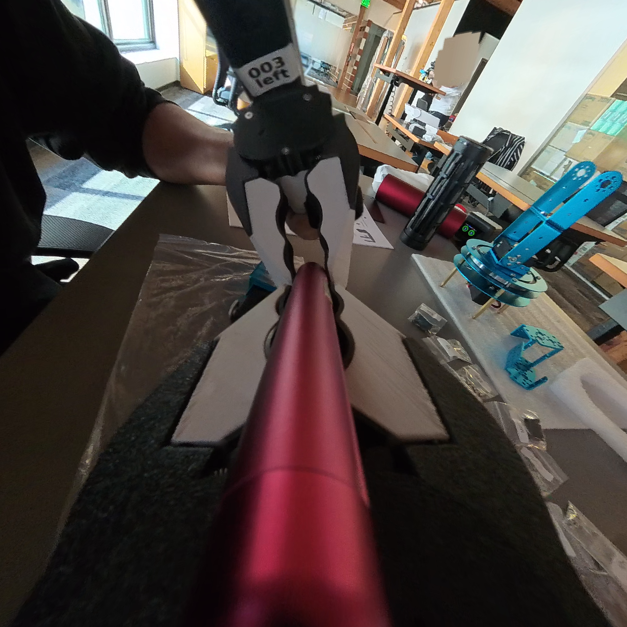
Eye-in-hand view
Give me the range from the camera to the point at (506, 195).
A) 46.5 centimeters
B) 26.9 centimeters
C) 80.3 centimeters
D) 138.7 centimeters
D)
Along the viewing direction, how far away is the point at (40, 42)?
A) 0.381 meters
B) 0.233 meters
B)
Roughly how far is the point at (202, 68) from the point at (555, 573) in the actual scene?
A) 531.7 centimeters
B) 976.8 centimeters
A)
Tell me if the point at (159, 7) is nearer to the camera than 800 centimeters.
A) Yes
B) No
A)
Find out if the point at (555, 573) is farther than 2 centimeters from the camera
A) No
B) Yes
B)
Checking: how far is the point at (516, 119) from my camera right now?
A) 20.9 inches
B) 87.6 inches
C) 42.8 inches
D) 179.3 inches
D)
